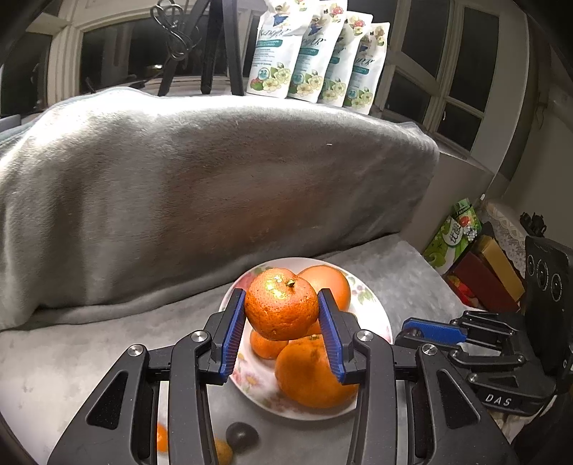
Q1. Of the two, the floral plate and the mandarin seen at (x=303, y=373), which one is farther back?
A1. floral plate

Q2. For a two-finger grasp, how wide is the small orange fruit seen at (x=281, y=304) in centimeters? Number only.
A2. 3.7

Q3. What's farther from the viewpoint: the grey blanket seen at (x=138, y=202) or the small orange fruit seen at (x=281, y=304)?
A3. grey blanket

